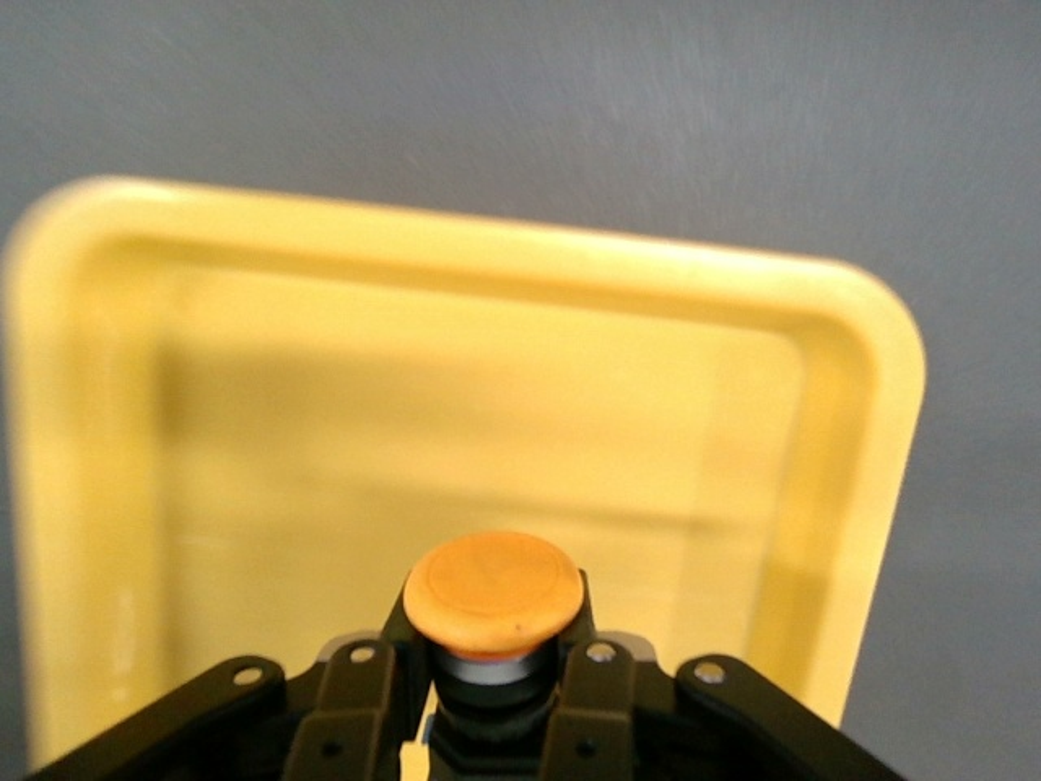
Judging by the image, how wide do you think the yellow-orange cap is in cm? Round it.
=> Close to 4 cm.
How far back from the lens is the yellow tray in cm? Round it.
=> It's about 21 cm away.
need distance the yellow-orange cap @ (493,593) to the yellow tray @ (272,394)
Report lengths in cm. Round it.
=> Close to 12 cm.
